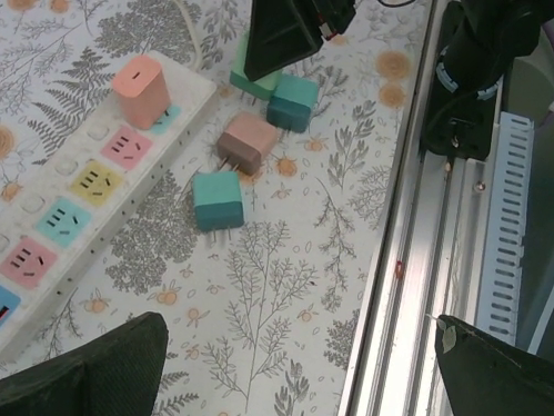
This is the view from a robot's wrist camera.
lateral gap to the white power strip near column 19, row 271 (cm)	22.0 left
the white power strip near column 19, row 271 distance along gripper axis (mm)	132
